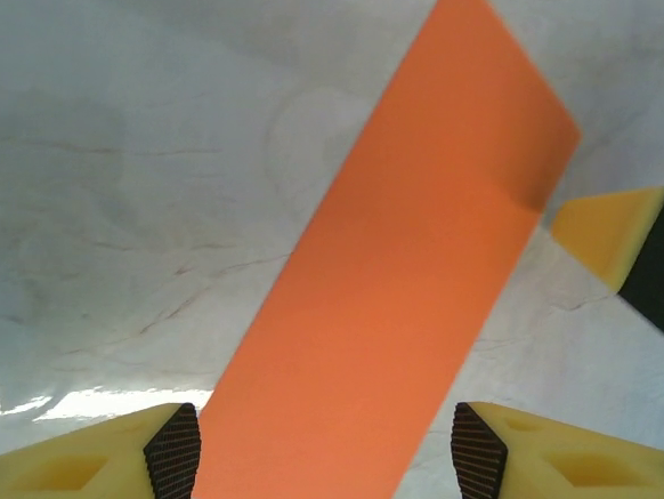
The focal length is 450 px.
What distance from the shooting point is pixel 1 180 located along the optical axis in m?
0.10

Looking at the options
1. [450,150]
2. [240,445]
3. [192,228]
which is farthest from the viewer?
[450,150]

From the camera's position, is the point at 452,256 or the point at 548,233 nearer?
the point at 452,256

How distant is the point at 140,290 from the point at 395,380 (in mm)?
100

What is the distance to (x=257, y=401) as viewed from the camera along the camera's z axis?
141mm

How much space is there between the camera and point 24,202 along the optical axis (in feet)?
0.33

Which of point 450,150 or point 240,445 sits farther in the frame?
point 450,150

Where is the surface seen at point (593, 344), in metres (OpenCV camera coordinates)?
(0.142, 0.051, 0.244)

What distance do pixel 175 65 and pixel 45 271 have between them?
5.9cm

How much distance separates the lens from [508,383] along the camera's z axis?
0.689 ft

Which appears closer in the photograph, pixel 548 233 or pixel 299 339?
pixel 299 339

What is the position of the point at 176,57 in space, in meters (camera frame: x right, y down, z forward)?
(-0.039, -0.047, 0.110)

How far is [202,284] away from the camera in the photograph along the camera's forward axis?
0.409 feet

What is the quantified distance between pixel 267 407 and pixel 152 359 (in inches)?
1.65

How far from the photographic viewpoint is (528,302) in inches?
8.08

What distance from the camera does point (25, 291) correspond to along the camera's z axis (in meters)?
0.10

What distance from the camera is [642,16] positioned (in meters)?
0.21

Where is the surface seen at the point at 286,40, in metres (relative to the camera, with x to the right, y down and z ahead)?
(-0.012, -0.058, 0.124)

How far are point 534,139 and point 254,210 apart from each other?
0.407 feet

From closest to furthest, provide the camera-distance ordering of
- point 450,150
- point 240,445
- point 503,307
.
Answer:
point 240,445, point 450,150, point 503,307

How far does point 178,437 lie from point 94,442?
0.050ft

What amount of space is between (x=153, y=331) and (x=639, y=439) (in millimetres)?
329

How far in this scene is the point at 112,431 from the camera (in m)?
0.07
